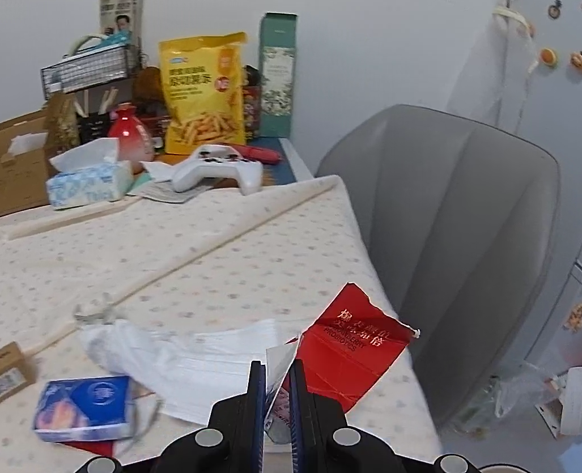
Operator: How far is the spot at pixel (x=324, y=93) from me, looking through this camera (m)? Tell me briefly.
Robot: It's 0.971m away.
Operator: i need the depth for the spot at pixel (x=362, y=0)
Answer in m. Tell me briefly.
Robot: It's about 0.845m away.
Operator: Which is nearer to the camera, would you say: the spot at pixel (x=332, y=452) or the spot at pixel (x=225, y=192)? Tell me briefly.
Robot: Pretty sure it's the spot at pixel (x=332, y=452).
